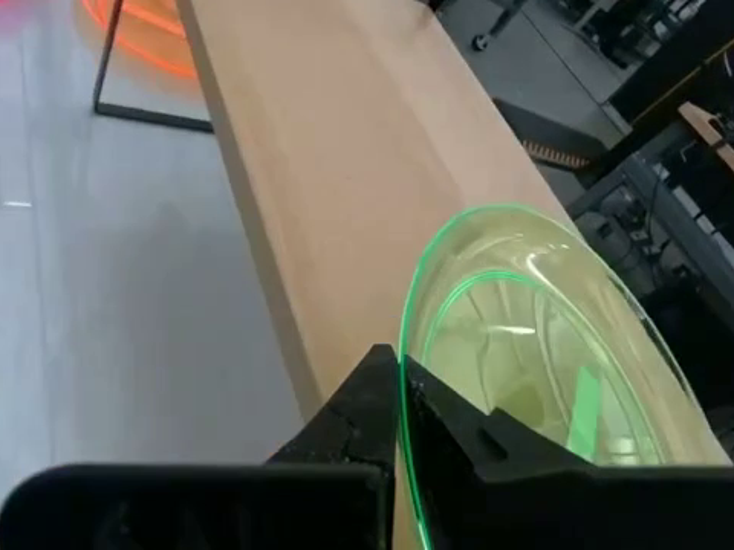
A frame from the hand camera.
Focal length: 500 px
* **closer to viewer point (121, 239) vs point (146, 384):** point (146, 384)
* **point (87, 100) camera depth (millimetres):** 322
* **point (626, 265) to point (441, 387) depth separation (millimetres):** 2529
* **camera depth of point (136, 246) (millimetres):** 284
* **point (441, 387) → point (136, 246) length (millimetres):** 251
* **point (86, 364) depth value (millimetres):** 233
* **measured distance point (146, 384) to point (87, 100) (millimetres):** 205
